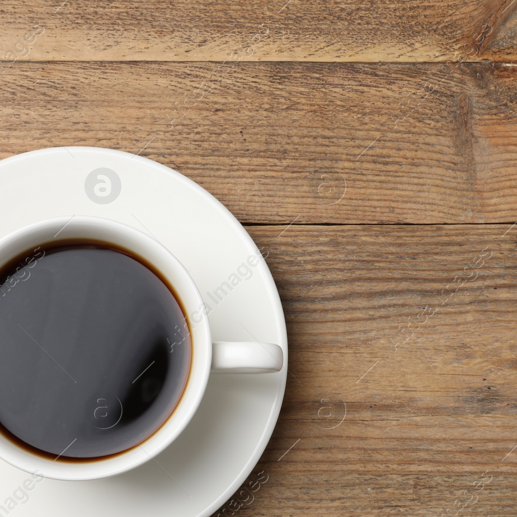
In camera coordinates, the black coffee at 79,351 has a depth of 0.272m.
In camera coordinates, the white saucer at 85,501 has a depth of 0.283m.
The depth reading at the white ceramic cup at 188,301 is 0.263m.
